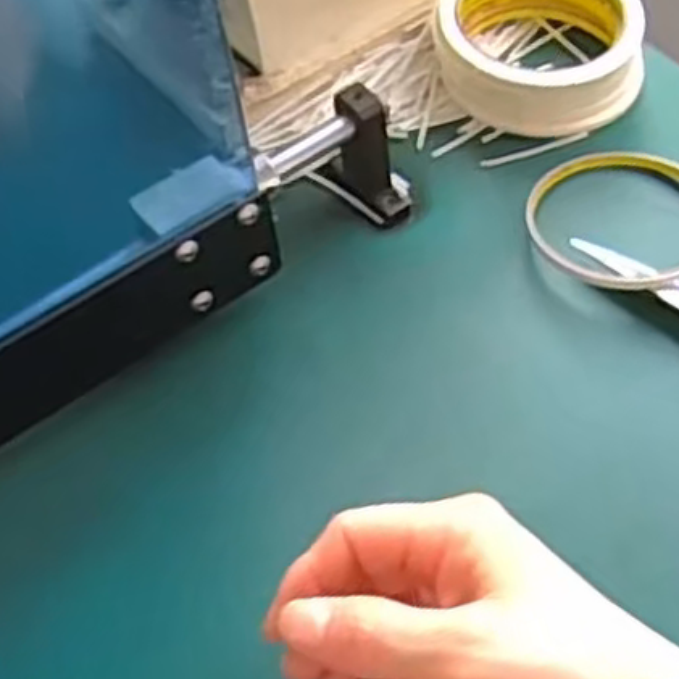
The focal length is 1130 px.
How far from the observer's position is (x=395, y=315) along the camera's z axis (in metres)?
0.458

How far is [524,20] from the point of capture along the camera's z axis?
21.72 inches

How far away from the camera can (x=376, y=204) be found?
48.1 cm

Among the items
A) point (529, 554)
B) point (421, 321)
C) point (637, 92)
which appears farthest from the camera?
point (637, 92)

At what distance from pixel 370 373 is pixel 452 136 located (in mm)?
126

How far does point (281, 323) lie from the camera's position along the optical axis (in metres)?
0.456

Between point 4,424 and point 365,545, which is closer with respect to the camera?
point 365,545

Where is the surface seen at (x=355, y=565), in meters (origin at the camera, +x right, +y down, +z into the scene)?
(0.005, 0.064, 0.326)

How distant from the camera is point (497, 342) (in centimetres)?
45.1

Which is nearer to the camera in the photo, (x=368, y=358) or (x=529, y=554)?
(x=529, y=554)

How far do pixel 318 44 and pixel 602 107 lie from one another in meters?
0.136

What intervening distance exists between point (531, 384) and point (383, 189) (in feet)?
0.355

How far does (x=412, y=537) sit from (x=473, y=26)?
0.320 metres

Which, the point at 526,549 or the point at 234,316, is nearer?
the point at 526,549

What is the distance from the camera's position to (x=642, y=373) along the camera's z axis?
43.2 centimetres

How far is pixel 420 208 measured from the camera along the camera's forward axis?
48.4 cm

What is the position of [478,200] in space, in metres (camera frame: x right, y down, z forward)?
(0.060, -0.060, 0.480)

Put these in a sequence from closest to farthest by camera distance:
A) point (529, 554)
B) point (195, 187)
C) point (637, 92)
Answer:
point (529, 554) → point (195, 187) → point (637, 92)

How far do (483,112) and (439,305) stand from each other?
0.109m

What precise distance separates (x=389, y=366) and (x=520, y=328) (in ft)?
0.181

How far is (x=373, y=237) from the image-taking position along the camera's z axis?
476 millimetres

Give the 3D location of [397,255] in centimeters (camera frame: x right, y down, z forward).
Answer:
(2.4, -3.5, 47.0)

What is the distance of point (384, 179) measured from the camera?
0.481 metres
